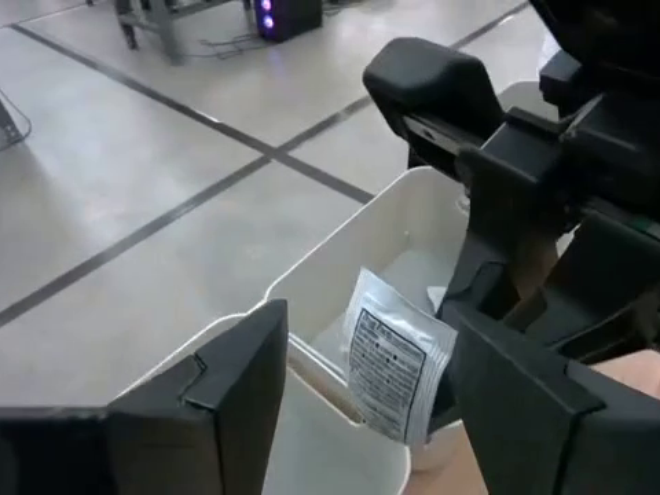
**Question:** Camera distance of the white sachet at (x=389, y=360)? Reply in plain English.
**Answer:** In this image, the depth of the white sachet at (x=389, y=360) is roughly 11 centimeters.

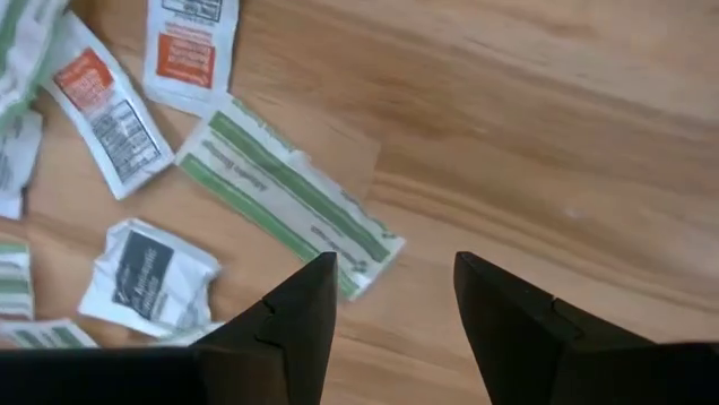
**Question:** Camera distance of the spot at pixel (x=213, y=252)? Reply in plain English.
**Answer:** In this image, the depth of the spot at pixel (x=213, y=252) is roughly 15 centimeters.

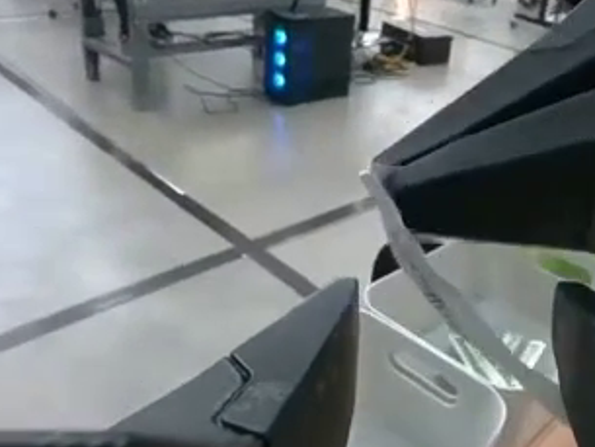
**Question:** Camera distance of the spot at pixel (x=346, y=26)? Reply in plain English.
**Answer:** In this image, the depth of the spot at pixel (x=346, y=26) is roughly 365 centimeters.

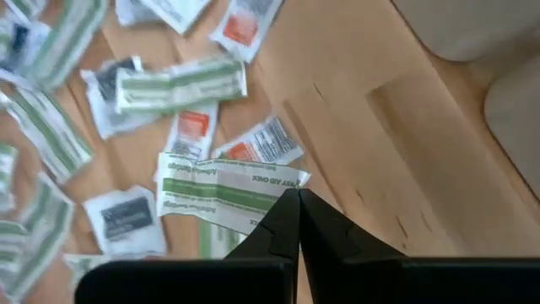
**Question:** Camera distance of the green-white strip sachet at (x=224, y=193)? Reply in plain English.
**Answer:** In this image, the depth of the green-white strip sachet at (x=224, y=193) is roughly 18 centimeters.

